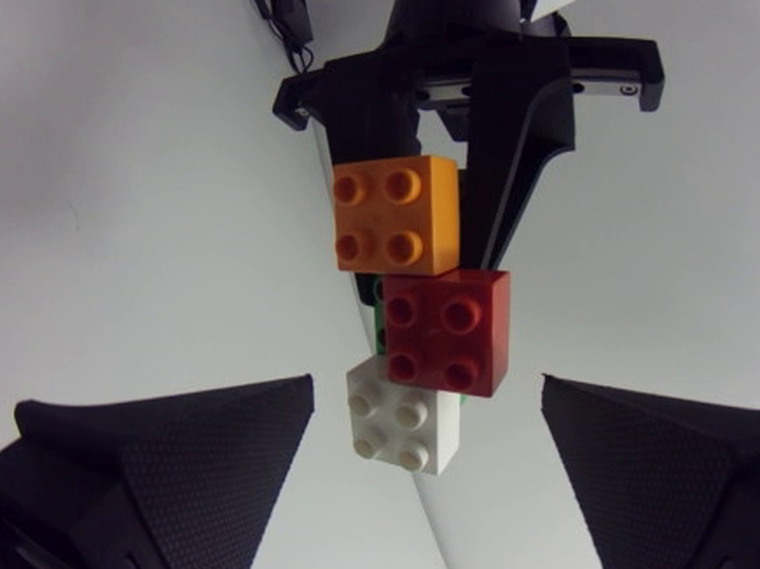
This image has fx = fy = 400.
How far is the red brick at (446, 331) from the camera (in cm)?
10.9
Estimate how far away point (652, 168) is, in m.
0.655
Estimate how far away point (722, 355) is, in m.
0.599
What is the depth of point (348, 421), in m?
0.508
